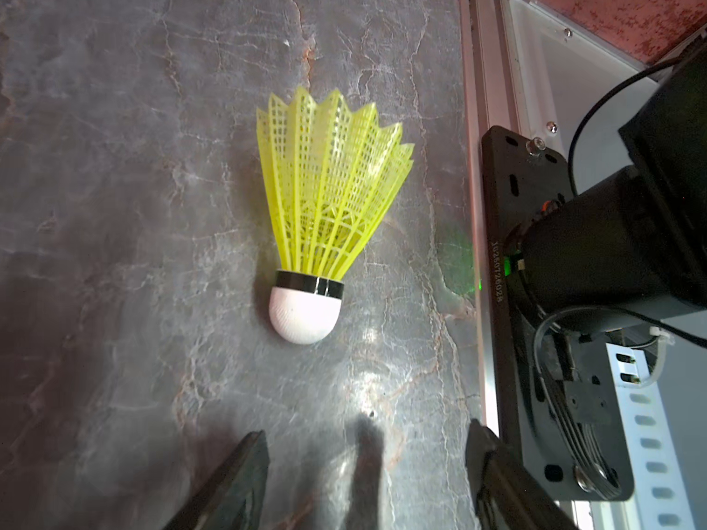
I'd like the distance from the camera to the spot at pixel [391, 52]. Answer in a sentence.
The image puts the spot at pixel [391, 52] at a depth of 216 mm.
Report the depth value at the floor at [118, 230]. Answer in a sentence.
The floor at [118, 230] lies at roughly 123 mm from the camera.
What distance is there between the loose shuttlecock at [332, 193] and the spot at pixel [563, 488]? Answer in a sentence.
The direct distance between the loose shuttlecock at [332, 193] and the spot at pixel [563, 488] works out to 157 mm.
What distance separates the loose shuttlecock at [332, 193] from the camera? Answer in a sentence.
The image puts the loose shuttlecock at [332, 193] at a depth of 109 mm.
The spot at pixel [318, 243] is how far from the camera? Answer in a sentence.
The spot at pixel [318, 243] has a depth from the camera of 112 mm.
the depth at the spot at pixel [563, 488]? Answer in a sentence.
Measured from the camera, the spot at pixel [563, 488] is 136 mm away.
If I drew a straight line from the floor at [118, 230] to the spot at pixel [302, 340], how long would it be? Answer in a sentence.
The Euclidean distance from the floor at [118, 230] to the spot at pixel [302, 340] measures 80 mm.
